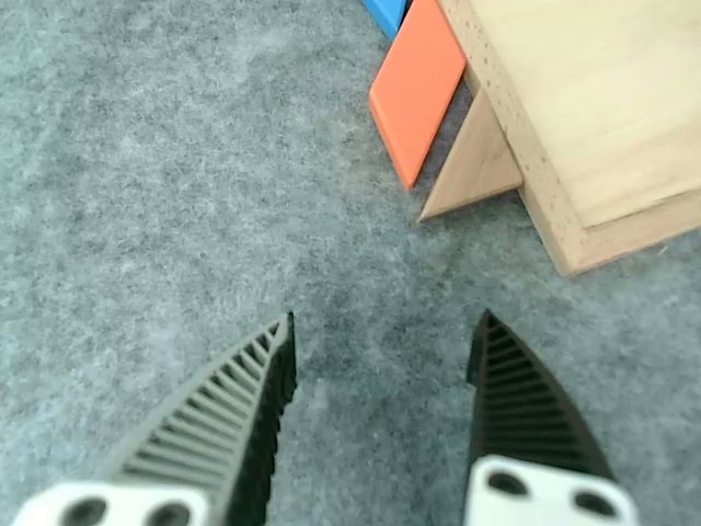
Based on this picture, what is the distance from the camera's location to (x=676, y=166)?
14.6 cm

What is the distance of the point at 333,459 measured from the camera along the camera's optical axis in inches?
5.07

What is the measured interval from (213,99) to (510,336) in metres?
0.11

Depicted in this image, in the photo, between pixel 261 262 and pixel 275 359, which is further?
pixel 261 262

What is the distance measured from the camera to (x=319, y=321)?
0.14 meters

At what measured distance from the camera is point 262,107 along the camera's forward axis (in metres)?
0.15

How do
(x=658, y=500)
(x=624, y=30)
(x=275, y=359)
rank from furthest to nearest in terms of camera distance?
1. (x=624, y=30)
2. (x=658, y=500)
3. (x=275, y=359)

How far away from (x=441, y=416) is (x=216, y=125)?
0.11m

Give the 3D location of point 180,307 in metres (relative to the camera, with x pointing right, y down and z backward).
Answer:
(-0.043, 0.014, -0.136)

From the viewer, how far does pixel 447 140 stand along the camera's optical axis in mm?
152

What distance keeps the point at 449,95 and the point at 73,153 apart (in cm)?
11.2

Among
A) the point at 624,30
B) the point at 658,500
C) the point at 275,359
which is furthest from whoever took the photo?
the point at 624,30

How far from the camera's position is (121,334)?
5.28 inches

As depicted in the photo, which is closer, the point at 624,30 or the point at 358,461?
the point at 358,461

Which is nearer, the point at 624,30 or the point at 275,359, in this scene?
the point at 275,359

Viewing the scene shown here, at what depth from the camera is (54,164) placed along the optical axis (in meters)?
0.15

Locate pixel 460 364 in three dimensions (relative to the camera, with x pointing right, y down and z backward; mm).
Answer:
(33, 29, -135)

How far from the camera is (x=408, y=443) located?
13.0cm

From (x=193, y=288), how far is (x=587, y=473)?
0.10 meters

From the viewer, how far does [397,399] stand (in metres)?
0.13

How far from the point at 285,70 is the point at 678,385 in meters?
0.14

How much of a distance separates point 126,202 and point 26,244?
0.096ft

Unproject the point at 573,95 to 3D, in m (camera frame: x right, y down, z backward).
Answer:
(0.069, -0.047, -0.147)
